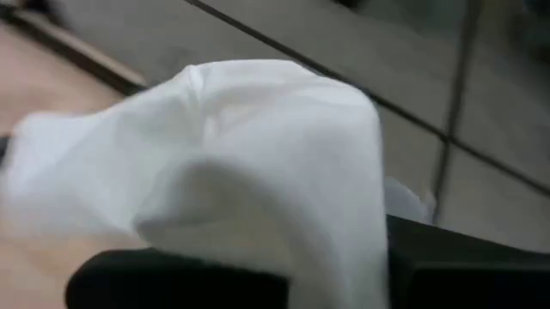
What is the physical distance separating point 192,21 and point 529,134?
101.78 inches

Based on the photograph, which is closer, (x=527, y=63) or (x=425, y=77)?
(x=425, y=77)

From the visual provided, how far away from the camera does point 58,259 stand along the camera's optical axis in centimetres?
30.2

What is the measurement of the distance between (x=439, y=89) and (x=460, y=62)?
507mm

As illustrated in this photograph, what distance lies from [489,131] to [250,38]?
182.1 cm

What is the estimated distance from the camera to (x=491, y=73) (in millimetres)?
2336

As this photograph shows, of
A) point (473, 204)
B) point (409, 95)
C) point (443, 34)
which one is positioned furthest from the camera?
point (443, 34)

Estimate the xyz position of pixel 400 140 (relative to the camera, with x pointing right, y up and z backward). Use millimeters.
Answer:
(773, 99, -1704)

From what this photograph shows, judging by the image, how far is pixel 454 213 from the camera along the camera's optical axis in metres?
1.504

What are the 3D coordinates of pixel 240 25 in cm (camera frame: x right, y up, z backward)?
(-25.7, 97.1, -205.0)

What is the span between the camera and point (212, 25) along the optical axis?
1999 millimetres

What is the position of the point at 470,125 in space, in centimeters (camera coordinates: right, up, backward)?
(136.6, 21.5, -192.7)

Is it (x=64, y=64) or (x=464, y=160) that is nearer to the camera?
(x=64, y=64)

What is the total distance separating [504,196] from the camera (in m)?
1.649

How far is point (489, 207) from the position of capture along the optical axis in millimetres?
1582

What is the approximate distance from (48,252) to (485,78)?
2897mm

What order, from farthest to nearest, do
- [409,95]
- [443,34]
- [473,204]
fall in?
[443,34] → [409,95] → [473,204]

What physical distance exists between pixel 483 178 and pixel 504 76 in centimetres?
125.3

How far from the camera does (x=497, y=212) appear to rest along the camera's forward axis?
157.2 centimetres

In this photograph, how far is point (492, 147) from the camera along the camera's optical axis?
6.103ft

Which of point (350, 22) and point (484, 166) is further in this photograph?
point (350, 22)

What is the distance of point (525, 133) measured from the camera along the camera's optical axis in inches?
79.30

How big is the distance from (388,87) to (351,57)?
347 millimetres
